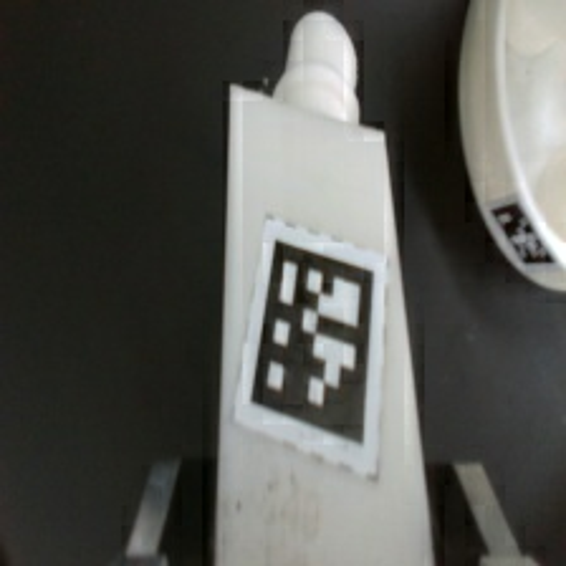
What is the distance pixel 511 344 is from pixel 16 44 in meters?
0.23

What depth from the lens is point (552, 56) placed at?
0.17m

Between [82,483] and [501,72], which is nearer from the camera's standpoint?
[501,72]

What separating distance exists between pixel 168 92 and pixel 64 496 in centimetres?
10.7

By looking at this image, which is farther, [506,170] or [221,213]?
[221,213]

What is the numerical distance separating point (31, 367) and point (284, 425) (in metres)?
0.15

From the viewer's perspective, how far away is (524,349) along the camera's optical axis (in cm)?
17.6

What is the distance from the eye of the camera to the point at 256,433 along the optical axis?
7.2 centimetres

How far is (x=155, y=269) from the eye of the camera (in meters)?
0.17

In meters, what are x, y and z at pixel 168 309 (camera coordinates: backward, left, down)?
(-0.173, 0.051, 0.008)

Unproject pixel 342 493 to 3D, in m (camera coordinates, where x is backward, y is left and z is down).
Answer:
(-0.070, -0.010, 0.021)

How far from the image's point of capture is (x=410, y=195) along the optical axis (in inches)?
6.90

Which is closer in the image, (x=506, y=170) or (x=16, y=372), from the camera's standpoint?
(x=506, y=170)

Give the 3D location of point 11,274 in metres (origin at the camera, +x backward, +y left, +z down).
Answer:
(-0.171, 0.118, -0.001)

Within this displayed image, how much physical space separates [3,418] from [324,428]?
0.532ft

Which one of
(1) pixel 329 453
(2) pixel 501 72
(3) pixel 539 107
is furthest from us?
(3) pixel 539 107

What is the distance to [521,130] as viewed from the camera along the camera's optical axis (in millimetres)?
169

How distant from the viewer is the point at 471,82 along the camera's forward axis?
163 millimetres

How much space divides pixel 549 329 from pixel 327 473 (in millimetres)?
151

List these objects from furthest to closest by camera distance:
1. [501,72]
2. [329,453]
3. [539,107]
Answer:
[539,107]
[501,72]
[329,453]

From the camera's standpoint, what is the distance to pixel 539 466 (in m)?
0.18

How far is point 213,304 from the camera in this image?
0.17 metres
